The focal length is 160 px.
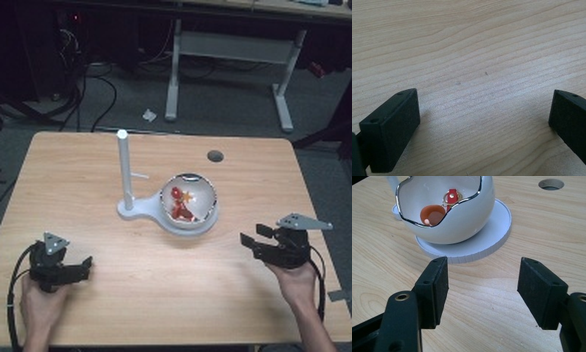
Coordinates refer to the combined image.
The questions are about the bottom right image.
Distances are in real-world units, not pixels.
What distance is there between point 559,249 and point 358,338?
0.790 feet

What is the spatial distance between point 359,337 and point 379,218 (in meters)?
0.354

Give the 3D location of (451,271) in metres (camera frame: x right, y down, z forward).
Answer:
(-0.025, 0.011, 0.229)

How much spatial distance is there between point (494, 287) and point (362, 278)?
204 millimetres

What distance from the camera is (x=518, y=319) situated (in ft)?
0.569

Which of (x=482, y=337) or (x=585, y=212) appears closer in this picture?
(x=482, y=337)

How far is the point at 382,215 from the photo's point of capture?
35.8 centimetres

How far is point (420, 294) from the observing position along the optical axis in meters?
0.074

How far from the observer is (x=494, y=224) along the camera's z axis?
255 millimetres

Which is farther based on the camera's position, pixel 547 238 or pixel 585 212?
pixel 585 212

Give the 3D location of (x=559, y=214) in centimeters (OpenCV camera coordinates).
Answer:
(15.4, -8.4, 26.7)

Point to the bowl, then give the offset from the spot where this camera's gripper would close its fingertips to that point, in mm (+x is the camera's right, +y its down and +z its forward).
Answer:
(462, 216), offset (-17, -62, 68)

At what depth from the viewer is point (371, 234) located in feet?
1.046

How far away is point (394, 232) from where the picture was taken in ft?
1.020

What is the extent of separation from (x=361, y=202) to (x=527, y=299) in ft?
1.600

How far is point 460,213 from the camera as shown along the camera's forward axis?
176 mm

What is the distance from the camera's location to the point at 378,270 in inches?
9.96

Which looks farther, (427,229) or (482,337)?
(427,229)
